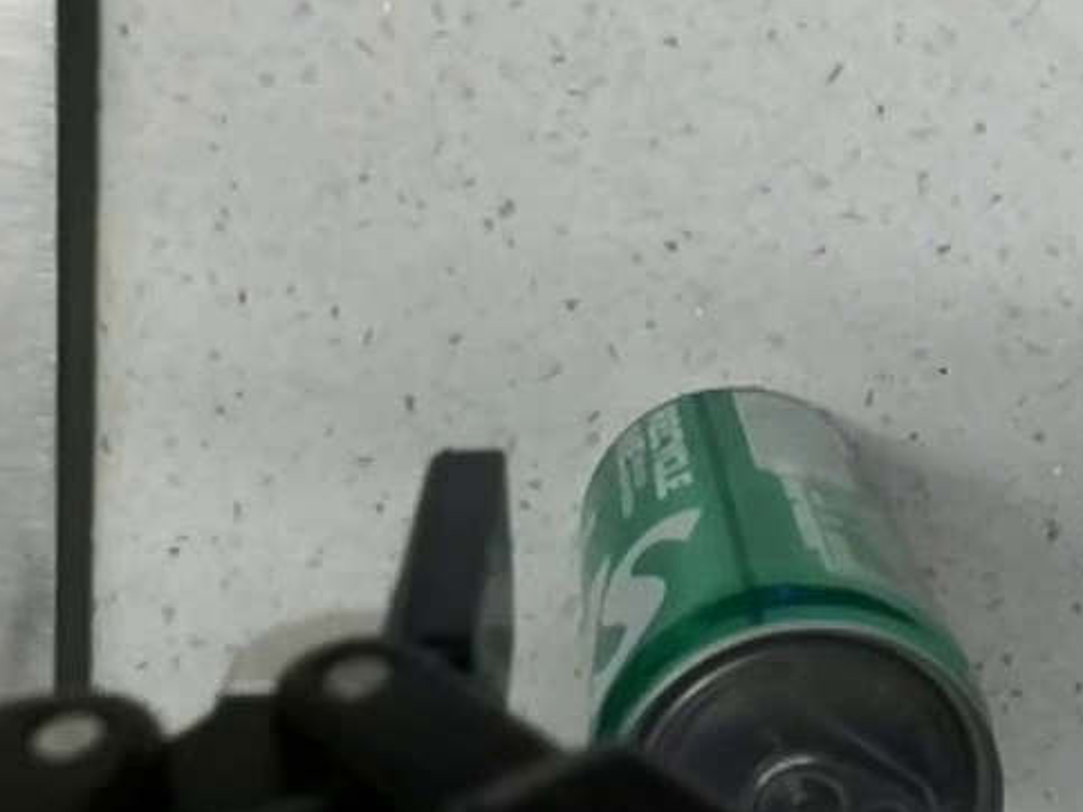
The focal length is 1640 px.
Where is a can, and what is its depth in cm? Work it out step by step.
Position in the image: (741, 521)
Opposite edges: (590, 672), (931, 605)
Size in the image = sqrt((931 - 590)**2 + (672 - 605)**2) = 348 px
True size ~ 4.7 cm
Depth = focal length * true size / size in the image = 1640 * 4.7 / 348 = 22.1 cm
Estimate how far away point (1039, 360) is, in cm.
31.6
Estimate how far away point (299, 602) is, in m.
0.32
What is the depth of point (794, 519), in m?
0.24
